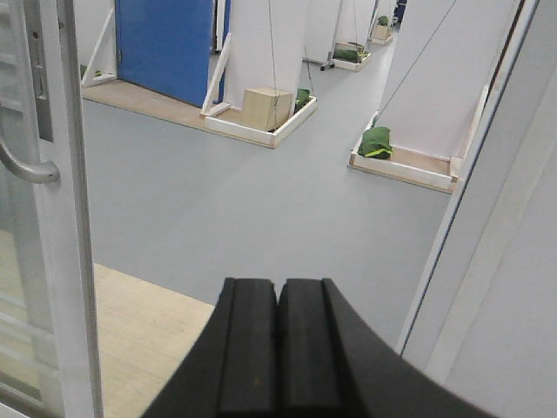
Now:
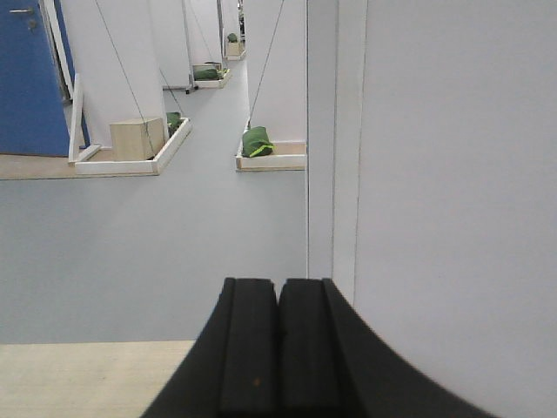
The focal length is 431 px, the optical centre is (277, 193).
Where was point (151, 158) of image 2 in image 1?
[272, 131]
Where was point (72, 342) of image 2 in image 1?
[164, 286]
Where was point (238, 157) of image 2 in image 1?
[354, 153]
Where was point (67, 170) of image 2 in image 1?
[197, 121]
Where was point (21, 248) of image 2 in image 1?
[143, 184]
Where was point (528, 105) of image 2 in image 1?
out of view
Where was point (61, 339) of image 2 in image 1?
[156, 280]
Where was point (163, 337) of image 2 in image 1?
hidden
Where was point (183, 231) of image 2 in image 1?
[282, 213]
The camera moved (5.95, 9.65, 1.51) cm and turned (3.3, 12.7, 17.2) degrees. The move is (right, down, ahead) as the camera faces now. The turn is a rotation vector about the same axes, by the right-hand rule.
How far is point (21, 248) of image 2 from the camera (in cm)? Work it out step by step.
In image 1: (143, 184)
Lens distortion: small
With the camera's turn undone = (143, 184) rotated by (-3.3, -12.7, -17.2) degrees = (37, 268)
Disparity in y = 268 − 248 = 20 px
Pixels from centre = 268 − 193 = 75 px
Depth = (focal length × move down − pixels from centre × move ahead) / disparity = (431 × 9.65 − 75 × 1.51) / 20 = (4159.15 − 113.25) / 20 = 4045.9 / 20 = 202.3 cm
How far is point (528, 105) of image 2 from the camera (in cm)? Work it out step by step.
In image 1: out of view, so can't triangulate
Depth ≈ 48.6 cm
